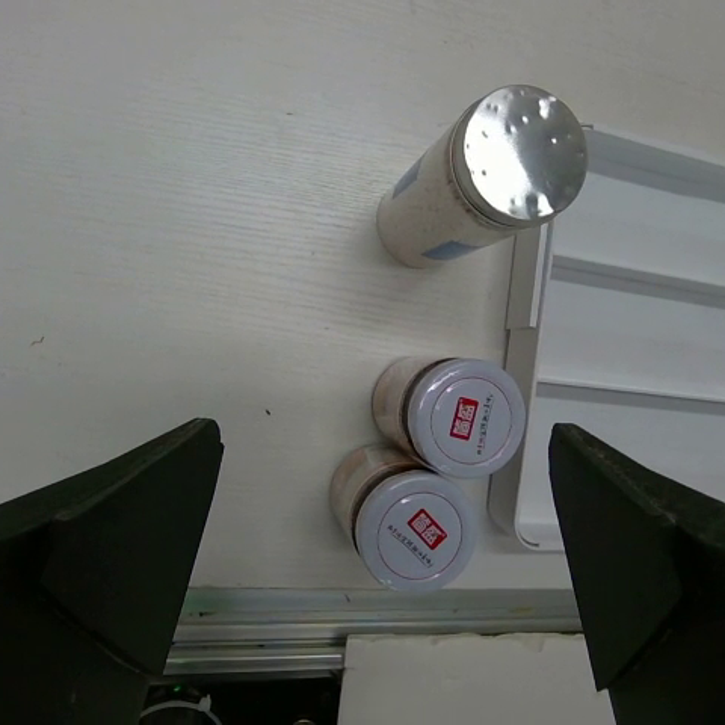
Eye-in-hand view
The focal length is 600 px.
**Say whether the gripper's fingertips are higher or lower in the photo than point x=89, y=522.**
In the photo, the gripper's fingertips appear higher than point x=89, y=522.

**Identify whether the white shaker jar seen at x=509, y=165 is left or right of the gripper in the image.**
Hmm, right.

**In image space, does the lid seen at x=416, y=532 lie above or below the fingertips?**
The lid seen at x=416, y=532 appears below the fingertips in the camera image.

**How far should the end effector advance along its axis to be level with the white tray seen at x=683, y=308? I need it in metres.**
About 0.233 m along the axis.

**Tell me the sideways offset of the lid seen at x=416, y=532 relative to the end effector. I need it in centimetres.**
Best guess: 1.2 cm right.

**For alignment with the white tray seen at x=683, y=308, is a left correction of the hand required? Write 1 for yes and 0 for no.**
0

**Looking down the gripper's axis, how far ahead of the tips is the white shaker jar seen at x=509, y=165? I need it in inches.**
5.4 in ahead.

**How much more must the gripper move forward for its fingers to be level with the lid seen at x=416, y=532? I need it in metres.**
Around 0.041 m to go.

